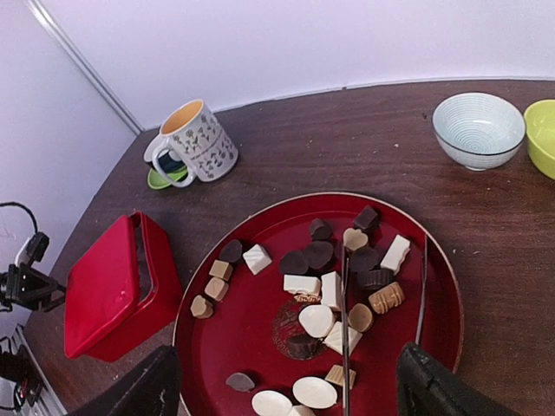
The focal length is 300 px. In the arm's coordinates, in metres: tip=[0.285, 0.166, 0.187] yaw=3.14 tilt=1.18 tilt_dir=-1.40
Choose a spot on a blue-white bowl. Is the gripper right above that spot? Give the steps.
Blue-white bowl: pixel (480, 129)
Spot straight below the gripper: (368, 392)
Error right in the picture ≈ 0.201 m
Error up in the picture ≈ 0.244 m
Picture right, in the arm's axes = (cos(yaw), sin(yaw)) = (cos(3.14), sin(3.14)) = (-1.000, 0.002)
Picture up, in the arm's axes = (-sin(yaw), cos(yaw)) = (-0.002, -1.000)
Move = error right × picture right + error up × picture up = 0.201 × (-1.000, 0.002) + 0.244 × (-0.002, -1.000) = (-0.201, -0.244) m
Goal = tip + move = (0.285, 0.166) + (-0.201, -0.244) = (0.084, -0.078) m
Distance to move = √((-0.201)² + (-0.244)²) = 0.316 m
Lined up (within 0.02 m)? 0.316 ≥ 0.02, so no
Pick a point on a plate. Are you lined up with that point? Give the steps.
Plate: pixel (241, 338)
Spot straight below the gripper: (368, 392)
Error right in the picture ≈ -0.129 m
Error up in the picture ≈ 0.070 m
Picture right, in the arm's axes = (cos(yaw), sin(yaw)) = (cos(3.14), sin(3.14)) = (-1.000, 0.002)
Picture up, in the arm's axes = (-sin(yaw), cos(yaw)) = (-0.002, -1.000)
Move = error right × picture right + error up × picture up = -0.129 × (-1.000, 0.002) + 0.070 × (-0.002, -1.000) = (0.129, -0.070) m
Goal = tip + move = (0.285, 0.166) + (0.129, -0.070) = (0.414, 0.096) m
Distance to move = √(0.129² + (-0.070)²) = 0.147 m
Lined up (within 0.02 m)? 0.147 ≥ 0.02, so no
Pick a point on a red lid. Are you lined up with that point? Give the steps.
Red lid: pixel (102, 281)
Spot straight below the gripper: (368, 392)
Error right in the picture ≈ -0.328 m
Error up in the picture ≈ 0.138 m
Picture right, in the arm's axes = (cos(yaw), sin(yaw)) = (cos(3.14), sin(3.14)) = (-1.000, 0.002)
Picture up, in the arm's axes = (-sin(yaw), cos(yaw)) = (-0.002, -1.000)
Move = error right × picture right + error up × picture up = -0.328 × (-1.000, 0.002) + 0.138 × (-0.002, -1.000) = (0.328, -0.139) m
Goal = tip + move = (0.285, 0.166) + (0.328, -0.139) = (0.613, 0.027) m
Distance to move = √(0.328² + (-0.139)²) = 0.356 m
Lined up (within 0.02 m)? 0.356 ≥ 0.02, so no
